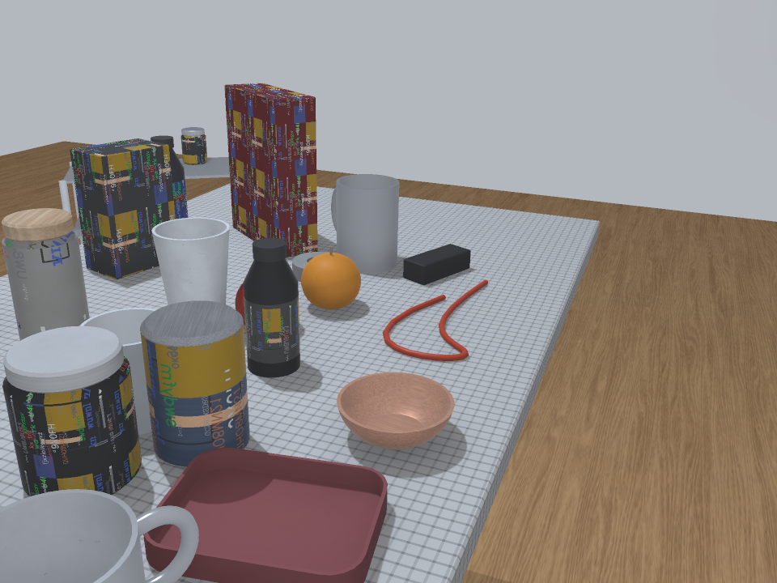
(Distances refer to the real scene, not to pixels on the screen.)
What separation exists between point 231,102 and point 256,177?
0.116m

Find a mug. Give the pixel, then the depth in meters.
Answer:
(367, 220), 0.920 meters

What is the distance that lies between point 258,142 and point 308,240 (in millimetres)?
145

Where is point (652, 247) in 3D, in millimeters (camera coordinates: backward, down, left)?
(-4067, -242, -1448)

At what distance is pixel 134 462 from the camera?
538 millimetres

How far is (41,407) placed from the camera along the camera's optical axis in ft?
1.572

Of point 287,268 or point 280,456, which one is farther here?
point 287,268

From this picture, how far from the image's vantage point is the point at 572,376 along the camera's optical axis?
2.686 meters

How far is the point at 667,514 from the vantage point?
1.984 m

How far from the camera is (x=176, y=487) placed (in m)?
0.508

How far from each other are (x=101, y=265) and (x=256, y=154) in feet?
0.802

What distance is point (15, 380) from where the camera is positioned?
481 millimetres

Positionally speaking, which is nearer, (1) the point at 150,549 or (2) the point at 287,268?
(1) the point at 150,549

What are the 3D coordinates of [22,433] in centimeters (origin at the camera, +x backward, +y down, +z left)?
(-49.3, 9.4, 24.3)

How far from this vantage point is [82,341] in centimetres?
51.9

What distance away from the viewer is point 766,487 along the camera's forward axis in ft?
6.907

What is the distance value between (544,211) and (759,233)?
1.247m

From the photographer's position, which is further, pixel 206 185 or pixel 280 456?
pixel 206 185
